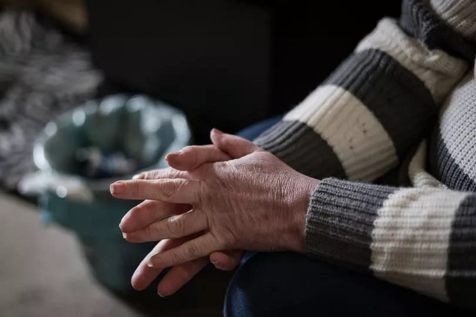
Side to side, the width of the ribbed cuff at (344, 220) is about 9.2 cm.
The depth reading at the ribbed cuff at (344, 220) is 93.9 cm.
